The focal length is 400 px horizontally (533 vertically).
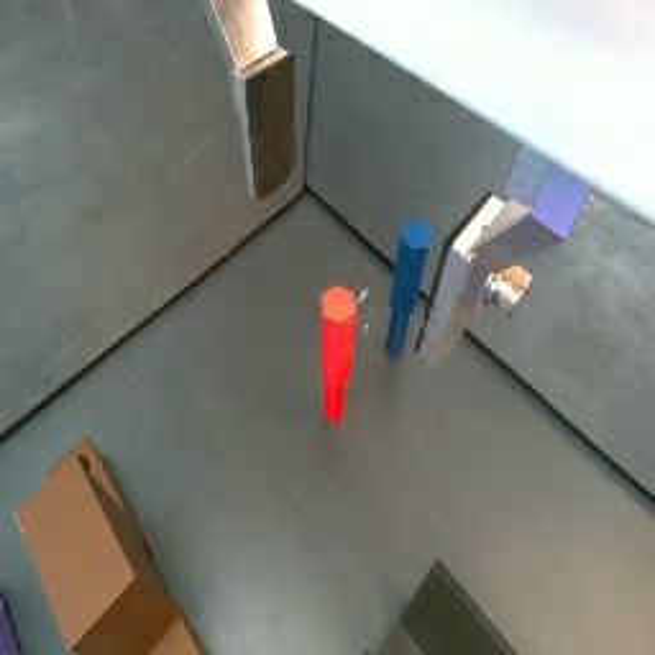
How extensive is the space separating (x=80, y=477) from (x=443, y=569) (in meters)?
0.199

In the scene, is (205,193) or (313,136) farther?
(313,136)

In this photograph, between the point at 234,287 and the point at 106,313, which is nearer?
the point at 106,313

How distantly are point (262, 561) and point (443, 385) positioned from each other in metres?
0.175

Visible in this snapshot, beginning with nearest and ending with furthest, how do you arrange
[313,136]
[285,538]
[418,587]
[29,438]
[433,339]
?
[433,339] < [418,587] < [285,538] < [29,438] < [313,136]

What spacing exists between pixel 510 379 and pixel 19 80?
0.424m

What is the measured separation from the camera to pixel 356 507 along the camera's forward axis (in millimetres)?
284

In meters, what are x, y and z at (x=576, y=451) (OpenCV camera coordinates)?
(0.196, 0.069, 0.302)

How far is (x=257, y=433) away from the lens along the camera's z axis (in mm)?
311

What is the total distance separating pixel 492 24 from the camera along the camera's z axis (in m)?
0.065

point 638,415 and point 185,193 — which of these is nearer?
point 638,415

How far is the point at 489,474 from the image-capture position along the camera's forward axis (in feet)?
0.967

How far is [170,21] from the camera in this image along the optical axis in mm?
353

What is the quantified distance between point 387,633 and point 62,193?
13.40 inches

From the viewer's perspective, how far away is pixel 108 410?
1.050ft

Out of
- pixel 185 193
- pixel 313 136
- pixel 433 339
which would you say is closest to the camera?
pixel 433 339

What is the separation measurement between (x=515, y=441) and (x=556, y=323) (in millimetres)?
76

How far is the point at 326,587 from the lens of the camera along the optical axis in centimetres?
26.1

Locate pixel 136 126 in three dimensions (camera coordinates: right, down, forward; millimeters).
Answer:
(-158, -132, 343)

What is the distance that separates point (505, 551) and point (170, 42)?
0.410m

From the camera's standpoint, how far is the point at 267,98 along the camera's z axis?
0.151 metres

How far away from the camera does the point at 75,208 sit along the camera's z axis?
321 millimetres

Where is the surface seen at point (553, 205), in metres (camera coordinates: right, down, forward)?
(0.053, -0.021, 0.089)
